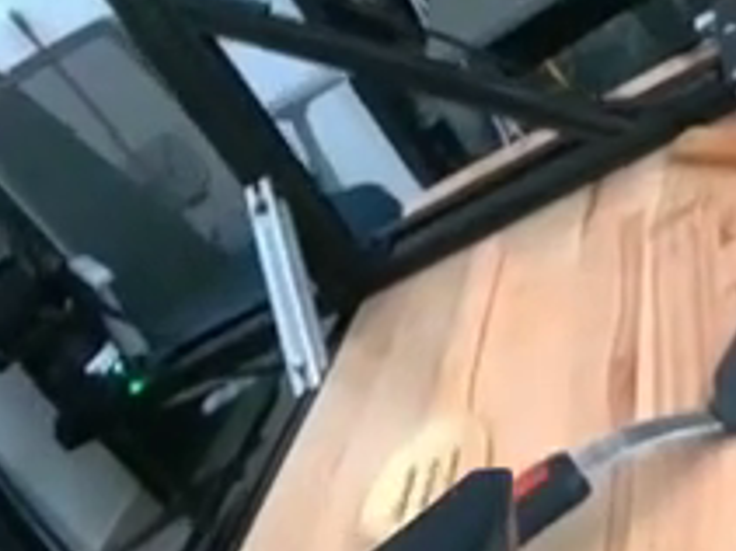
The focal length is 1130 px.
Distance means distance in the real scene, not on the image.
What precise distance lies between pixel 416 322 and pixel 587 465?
0.327m

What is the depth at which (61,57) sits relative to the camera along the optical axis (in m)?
2.967

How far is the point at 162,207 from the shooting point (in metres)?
3.006

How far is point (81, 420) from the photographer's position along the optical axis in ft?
3.122

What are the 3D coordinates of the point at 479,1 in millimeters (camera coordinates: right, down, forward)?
(135, -320, 1333)

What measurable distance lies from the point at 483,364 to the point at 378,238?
25.8cm

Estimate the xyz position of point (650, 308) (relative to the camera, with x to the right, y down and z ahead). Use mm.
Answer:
(140, 16, 546)

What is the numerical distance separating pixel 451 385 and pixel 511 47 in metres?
0.606

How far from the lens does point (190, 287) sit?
2886mm

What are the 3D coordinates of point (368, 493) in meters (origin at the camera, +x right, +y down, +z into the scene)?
(0.002, 0.107, 0.563)

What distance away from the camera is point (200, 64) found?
0.787 m

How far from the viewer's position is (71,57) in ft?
9.746

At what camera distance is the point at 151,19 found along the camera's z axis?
777mm

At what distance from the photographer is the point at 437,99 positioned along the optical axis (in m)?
0.757

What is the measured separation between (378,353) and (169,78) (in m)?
0.236

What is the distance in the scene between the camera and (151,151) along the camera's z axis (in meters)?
3.026
